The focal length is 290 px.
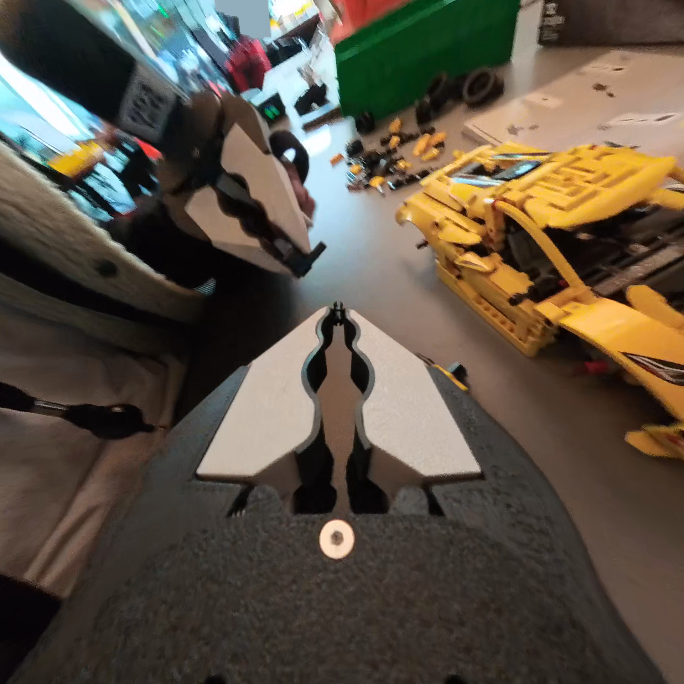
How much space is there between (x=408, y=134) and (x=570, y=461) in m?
0.468

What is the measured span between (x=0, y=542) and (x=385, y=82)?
2.260ft

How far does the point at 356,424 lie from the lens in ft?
0.249

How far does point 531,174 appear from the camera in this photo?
179mm

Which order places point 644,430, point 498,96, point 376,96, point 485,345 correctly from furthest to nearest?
point 376,96, point 498,96, point 485,345, point 644,430

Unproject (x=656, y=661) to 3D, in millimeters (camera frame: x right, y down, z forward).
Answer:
(111, 113, 101)

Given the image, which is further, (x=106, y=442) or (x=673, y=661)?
(x=106, y=442)

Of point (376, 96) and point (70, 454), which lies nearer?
point (70, 454)

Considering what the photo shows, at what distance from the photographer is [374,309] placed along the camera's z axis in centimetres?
25.4

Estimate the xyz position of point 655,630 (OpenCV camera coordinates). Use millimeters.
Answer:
(115, 106, 105)

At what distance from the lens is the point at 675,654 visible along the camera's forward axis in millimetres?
101

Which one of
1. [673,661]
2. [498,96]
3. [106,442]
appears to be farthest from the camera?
[498,96]

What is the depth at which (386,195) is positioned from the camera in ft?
1.188

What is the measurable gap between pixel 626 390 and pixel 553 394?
1.29 inches

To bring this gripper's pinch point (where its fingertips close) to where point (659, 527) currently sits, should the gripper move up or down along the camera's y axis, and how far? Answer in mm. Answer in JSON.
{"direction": "down", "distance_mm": 93}

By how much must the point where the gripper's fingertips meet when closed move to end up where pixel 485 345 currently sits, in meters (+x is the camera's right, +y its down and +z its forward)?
(0.099, 0.017, 0.044)

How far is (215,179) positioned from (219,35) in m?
4.266

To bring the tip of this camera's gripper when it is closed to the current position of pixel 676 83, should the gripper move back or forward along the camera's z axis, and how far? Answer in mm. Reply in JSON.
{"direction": "forward", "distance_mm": 122}

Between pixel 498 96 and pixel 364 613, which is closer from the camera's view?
pixel 364 613

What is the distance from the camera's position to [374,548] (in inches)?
1.91

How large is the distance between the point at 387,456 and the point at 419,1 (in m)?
0.824

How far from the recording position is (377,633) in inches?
1.57

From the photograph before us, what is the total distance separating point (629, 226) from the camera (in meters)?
0.162

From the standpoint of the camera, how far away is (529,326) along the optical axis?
6.48 inches

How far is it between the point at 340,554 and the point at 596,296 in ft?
0.539

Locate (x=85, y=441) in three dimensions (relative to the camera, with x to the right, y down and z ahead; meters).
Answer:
(-0.208, 0.081, 0.233)

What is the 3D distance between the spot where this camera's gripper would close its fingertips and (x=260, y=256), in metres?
0.058
